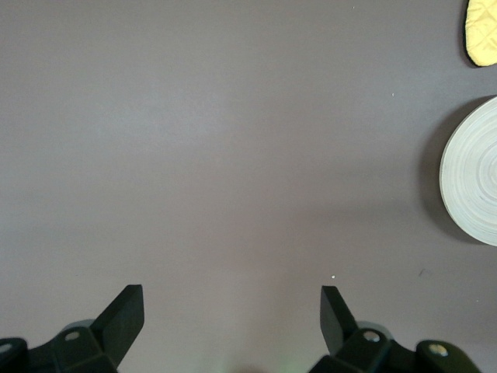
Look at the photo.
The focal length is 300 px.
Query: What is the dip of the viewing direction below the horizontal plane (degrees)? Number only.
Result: 80
